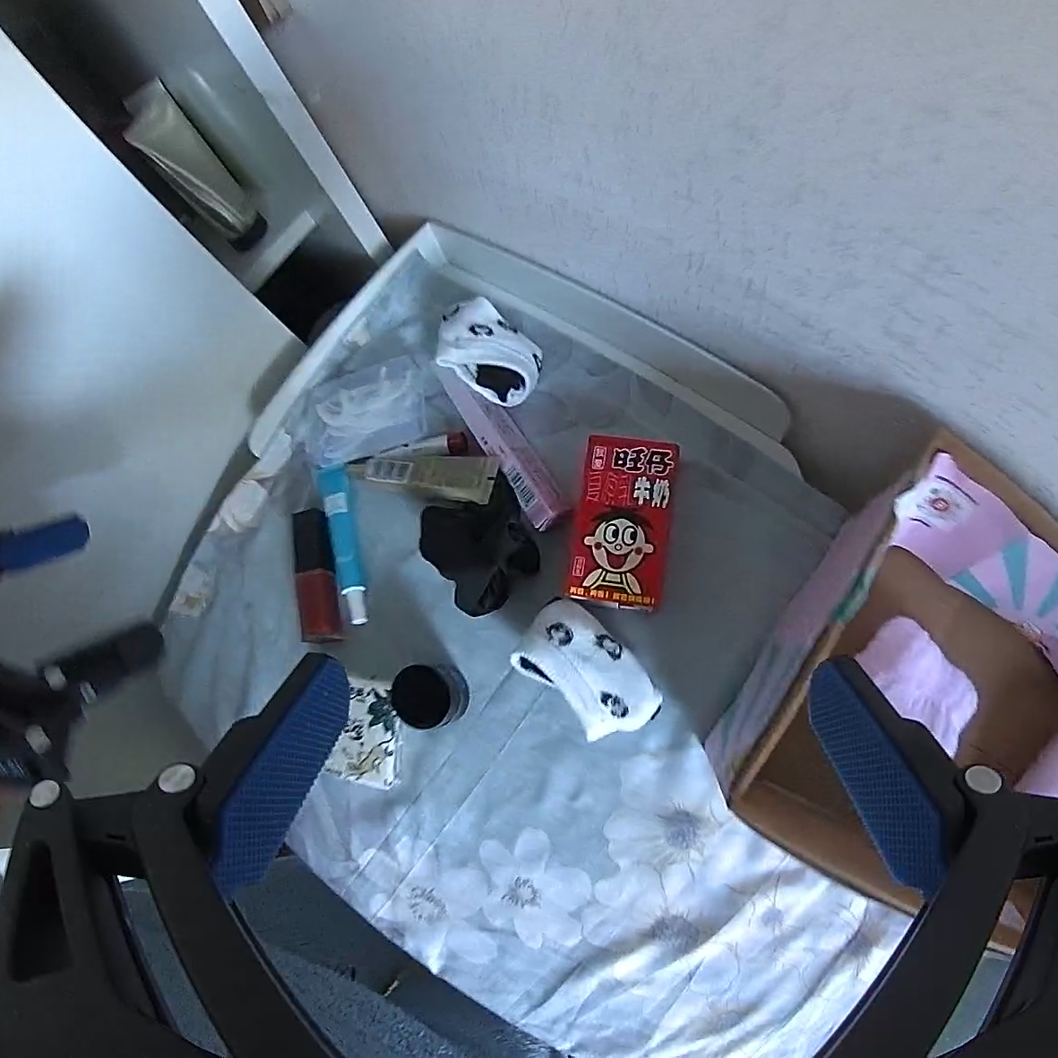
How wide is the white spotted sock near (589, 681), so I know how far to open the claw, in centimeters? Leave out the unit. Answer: 4
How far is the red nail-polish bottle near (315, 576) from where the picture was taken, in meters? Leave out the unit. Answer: 0.31
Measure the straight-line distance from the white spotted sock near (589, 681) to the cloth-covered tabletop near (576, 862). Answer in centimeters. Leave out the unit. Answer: 11
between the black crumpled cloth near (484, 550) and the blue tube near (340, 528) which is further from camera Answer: blue tube
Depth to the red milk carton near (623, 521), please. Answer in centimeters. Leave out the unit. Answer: 28
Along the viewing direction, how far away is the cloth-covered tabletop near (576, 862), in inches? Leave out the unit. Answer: 10
